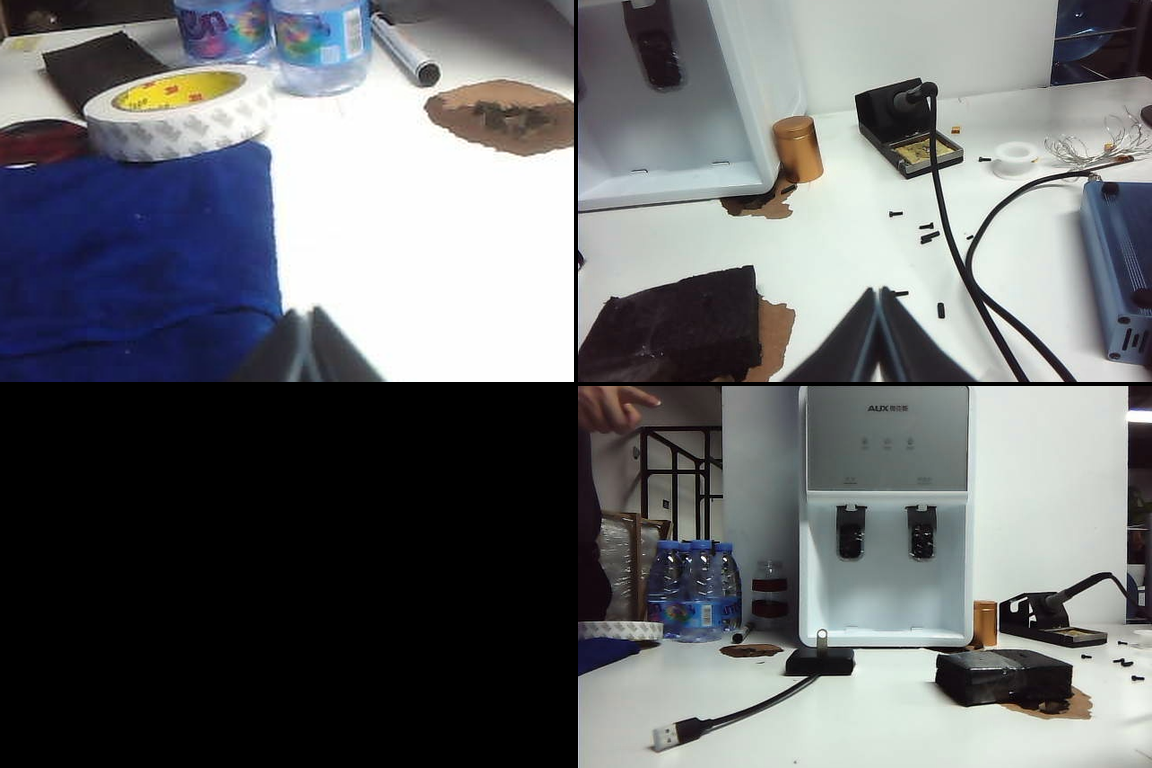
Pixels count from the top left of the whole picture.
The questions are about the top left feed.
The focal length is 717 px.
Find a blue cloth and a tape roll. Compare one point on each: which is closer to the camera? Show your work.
Blue cloth: pixel (36, 309), depth ≈ 32.5 cm
Tape roll: pixel (179, 111), depth ≈ 40.8 cm
Compare the depths: 32.5 < 40.8
Closer: blue cloth
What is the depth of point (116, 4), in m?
3.051
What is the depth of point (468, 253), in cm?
34.7
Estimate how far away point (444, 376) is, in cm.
29.0
